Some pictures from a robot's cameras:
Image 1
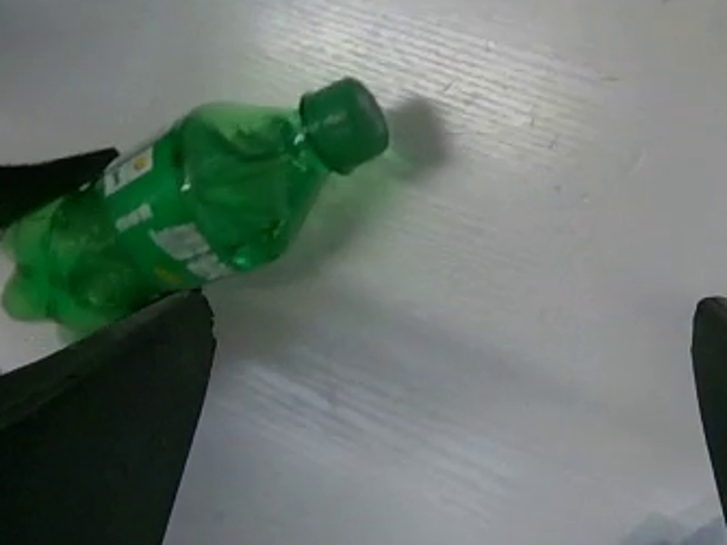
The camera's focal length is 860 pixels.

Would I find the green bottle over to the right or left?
left
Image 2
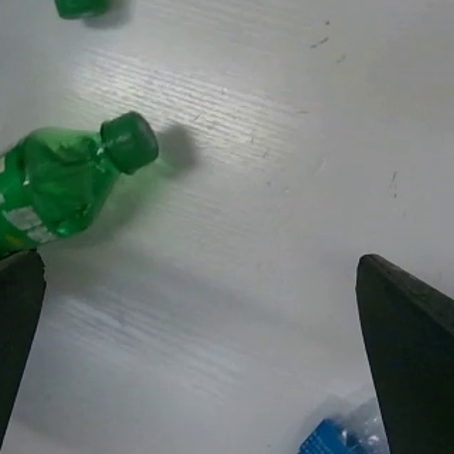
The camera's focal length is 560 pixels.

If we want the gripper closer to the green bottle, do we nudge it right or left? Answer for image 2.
left
